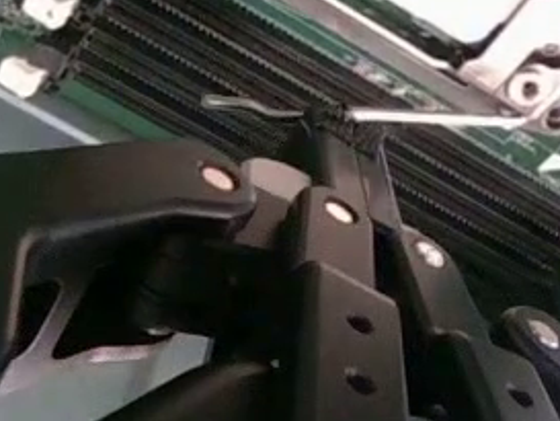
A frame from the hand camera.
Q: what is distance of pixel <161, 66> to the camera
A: 18.4 centimeters
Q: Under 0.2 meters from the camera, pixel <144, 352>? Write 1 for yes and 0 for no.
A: 1
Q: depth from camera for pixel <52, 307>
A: 9.4 centimeters
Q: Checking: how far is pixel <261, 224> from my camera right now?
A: 11.7 centimeters
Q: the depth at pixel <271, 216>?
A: 12.0 centimeters
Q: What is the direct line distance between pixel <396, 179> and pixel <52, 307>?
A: 11.7 centimeters
